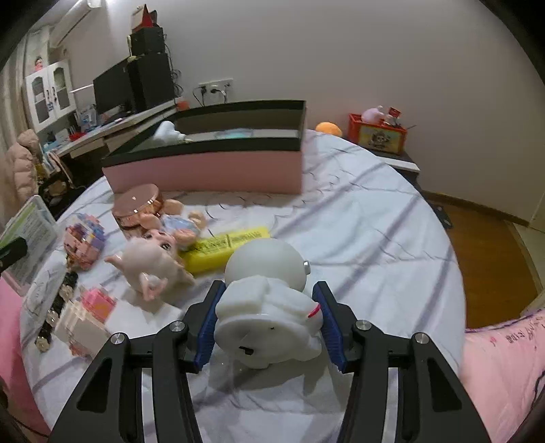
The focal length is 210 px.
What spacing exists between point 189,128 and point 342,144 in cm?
31.5

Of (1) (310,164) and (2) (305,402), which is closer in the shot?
(2) (305,402)

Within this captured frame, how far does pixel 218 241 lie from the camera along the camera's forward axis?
153 mm

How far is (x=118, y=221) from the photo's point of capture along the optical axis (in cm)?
13.3

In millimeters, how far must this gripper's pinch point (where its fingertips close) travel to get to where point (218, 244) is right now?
52

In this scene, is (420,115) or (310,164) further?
(420,115)

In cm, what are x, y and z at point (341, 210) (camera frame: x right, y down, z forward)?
(6.7, -2.1, 18.2)

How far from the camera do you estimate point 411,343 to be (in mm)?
59

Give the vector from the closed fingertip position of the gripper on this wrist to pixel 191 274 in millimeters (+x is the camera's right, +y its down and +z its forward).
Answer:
(-56, -7, 13)

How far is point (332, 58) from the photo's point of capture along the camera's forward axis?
856 millimetres

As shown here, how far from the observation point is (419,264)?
132mm

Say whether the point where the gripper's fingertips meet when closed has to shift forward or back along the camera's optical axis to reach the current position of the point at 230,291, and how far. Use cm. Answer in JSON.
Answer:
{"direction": "back", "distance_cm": 4.1}

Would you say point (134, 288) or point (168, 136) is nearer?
point (134, 288)

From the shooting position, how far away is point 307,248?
0.507 feet

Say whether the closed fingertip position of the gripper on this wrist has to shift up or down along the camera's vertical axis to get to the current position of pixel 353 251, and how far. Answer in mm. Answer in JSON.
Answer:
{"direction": "up", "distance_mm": 23}

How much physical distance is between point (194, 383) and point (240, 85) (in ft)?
4.686

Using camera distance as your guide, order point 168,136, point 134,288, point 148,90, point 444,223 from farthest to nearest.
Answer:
point 444,223
point 148,90
point 168,136
point 134,288

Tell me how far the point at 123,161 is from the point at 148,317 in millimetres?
215

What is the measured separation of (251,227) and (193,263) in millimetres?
58

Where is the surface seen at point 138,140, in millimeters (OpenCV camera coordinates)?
(-225, -162, 288)

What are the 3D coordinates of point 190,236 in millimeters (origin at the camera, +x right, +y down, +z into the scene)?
(-50, 2, 129)

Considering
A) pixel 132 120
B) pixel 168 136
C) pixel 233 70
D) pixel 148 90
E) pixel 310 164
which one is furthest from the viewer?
pixel 233 70

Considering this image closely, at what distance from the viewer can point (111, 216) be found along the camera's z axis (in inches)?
8.23

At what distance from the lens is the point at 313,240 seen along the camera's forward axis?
0.522ft

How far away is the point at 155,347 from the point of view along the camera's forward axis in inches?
2.33

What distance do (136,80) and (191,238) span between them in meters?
1.332

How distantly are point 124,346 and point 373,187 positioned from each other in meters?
0.245
